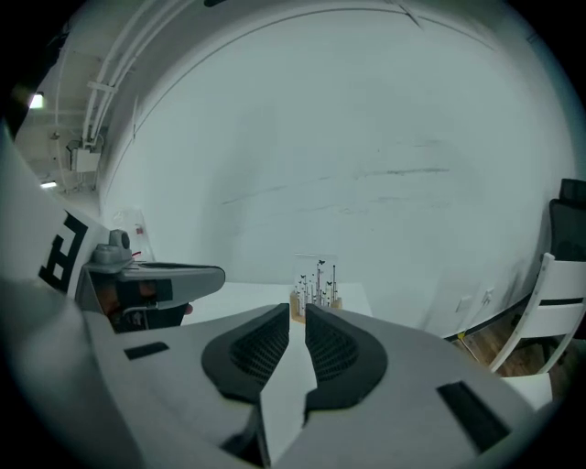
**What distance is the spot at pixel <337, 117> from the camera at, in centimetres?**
around 41.1 centimetres

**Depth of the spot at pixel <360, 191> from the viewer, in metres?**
around 0.463 metres

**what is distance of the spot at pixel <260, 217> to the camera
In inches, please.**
around 23.2 inches

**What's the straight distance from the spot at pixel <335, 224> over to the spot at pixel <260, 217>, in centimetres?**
around 31.6 centimetres

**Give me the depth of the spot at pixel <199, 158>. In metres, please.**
around 0.600 metres

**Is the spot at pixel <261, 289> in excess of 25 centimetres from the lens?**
yes

